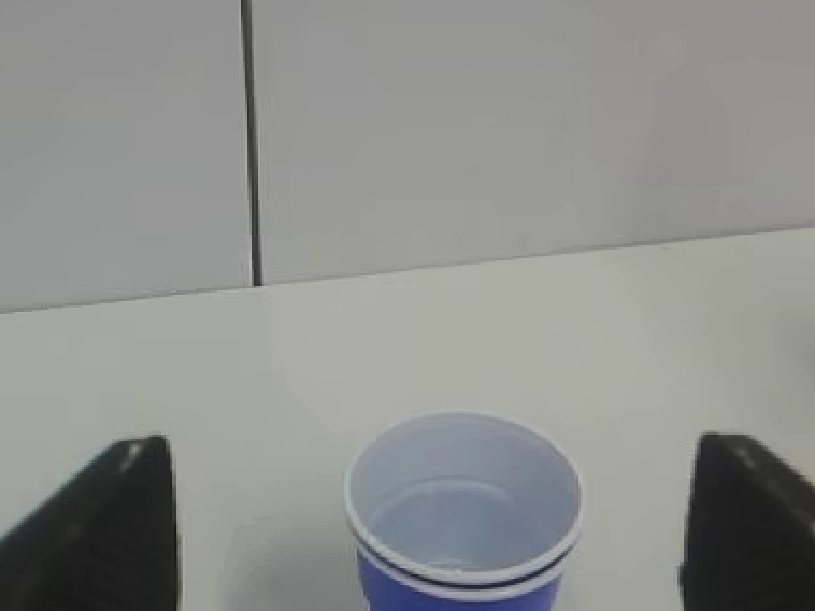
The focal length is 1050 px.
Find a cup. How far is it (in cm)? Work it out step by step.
Location: (461, 605)
Opposite edges: (360, 581), (560, 581)
Apparent size = 560 - 360 = 200 px
Real size ~ 5.7 cm
Depth = focal length * real size / apparent size = 1050 * 5.7 / 200 = 29.9 cm
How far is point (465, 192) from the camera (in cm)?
57.4
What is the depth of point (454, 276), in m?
0.585
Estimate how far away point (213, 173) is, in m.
0.528
